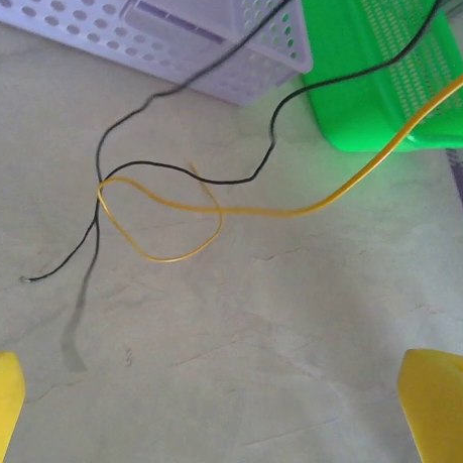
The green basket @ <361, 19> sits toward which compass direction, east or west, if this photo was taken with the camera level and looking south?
west
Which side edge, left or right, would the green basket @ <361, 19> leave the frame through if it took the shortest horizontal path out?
right
